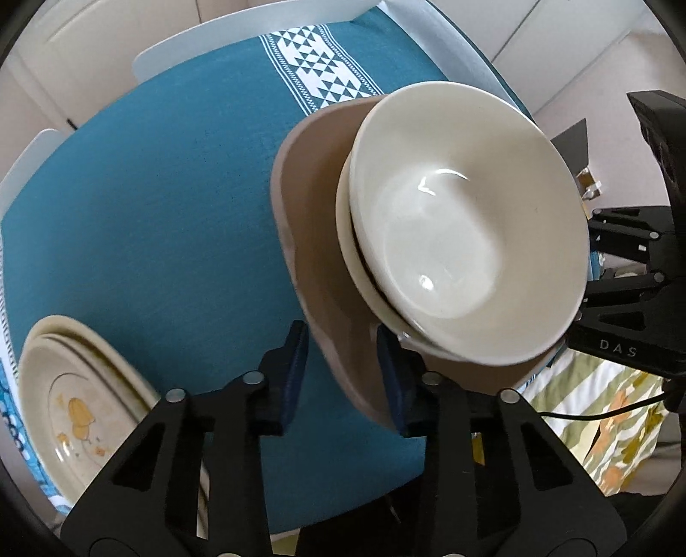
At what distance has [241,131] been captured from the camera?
6.40 inches

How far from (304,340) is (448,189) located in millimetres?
115

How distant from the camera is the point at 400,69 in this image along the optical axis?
21.3 cm

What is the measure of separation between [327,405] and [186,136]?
0.21 metres

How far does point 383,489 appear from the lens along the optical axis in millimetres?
140

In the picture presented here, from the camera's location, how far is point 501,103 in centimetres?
9.7

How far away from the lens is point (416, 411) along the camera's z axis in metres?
0.07

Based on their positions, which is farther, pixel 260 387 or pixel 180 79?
pixel 180 79

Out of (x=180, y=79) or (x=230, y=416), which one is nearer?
(x=230, y=416)

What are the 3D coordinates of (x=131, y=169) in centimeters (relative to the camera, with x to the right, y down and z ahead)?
(-15.8, -7.5, 14.0)

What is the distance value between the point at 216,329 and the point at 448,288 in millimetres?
134

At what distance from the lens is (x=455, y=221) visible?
140 millimetres

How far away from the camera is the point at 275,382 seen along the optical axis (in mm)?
77

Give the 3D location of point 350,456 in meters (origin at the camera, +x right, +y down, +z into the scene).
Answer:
(0.007, 0.125, 0.143)

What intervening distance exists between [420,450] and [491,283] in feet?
0.42

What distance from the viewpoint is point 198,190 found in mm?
150

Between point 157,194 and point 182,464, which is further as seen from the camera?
point 157,194
